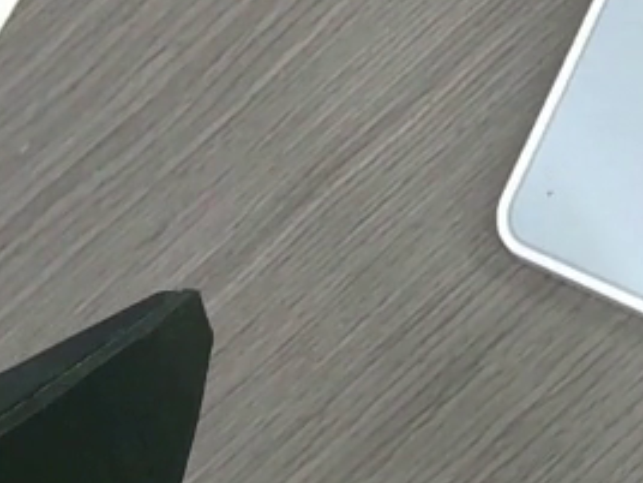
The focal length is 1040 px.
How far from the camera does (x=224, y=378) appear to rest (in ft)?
0.952

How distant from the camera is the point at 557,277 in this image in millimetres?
262

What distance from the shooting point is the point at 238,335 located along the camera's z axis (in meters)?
0.291

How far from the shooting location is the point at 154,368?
13.6 centimetres

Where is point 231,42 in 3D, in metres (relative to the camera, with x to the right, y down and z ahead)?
(-0.024, -0.056, 0.299)

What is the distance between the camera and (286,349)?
0.942 feet

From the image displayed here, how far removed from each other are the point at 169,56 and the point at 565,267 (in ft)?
0.422

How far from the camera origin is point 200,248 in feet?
0.969

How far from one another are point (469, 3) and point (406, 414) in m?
0.114

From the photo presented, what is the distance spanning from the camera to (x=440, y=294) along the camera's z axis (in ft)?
0.916

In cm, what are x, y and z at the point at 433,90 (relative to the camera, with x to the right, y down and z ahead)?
(3.2, -4.2, 28.5)

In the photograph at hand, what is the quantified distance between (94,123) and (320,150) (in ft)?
0.212

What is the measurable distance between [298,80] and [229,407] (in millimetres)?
91

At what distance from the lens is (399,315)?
28.1 cm

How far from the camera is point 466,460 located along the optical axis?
27.3cm

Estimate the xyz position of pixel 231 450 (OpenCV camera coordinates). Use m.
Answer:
(-0.022, 0.055, 0.288)

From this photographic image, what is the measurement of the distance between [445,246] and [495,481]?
0.063 metres

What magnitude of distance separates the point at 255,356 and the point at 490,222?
73 mm
